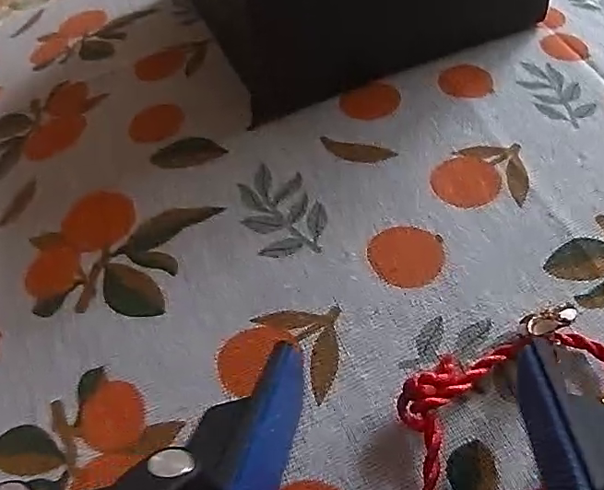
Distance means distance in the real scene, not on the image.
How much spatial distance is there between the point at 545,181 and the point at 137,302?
0.418 ft

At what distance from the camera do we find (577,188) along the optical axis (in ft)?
0.526

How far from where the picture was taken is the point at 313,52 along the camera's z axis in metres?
0.178

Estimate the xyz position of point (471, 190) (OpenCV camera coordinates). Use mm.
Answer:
(51, -16, 165)

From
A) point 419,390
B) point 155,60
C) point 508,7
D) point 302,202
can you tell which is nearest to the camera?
point 419,390

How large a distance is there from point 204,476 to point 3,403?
100 millimetres

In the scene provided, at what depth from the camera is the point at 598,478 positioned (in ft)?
0.219

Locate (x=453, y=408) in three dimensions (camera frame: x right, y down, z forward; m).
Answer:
(0.035, 0.039, 0.128)

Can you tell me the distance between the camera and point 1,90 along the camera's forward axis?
23.5cm

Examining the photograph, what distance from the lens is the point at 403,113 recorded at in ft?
0.619

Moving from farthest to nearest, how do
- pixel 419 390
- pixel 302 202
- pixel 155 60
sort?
pixel 155 60, pixel 302 202, pixel 419 390

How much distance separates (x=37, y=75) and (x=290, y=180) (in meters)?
0.148

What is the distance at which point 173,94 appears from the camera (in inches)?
8.30

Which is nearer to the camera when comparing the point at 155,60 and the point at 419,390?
the point at 419,390

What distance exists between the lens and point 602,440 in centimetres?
7.4

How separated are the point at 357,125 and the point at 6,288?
129 millimetres

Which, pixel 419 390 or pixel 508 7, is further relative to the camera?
pixel 508 7

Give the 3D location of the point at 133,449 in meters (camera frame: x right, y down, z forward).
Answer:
(-0.044, 0.051, 0.132)

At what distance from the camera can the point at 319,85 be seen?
190 mm

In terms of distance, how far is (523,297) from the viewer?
5.59 inches

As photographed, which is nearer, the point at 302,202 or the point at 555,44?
the point at 302,202

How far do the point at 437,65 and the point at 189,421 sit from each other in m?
0.152

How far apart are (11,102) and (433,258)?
0.645ft
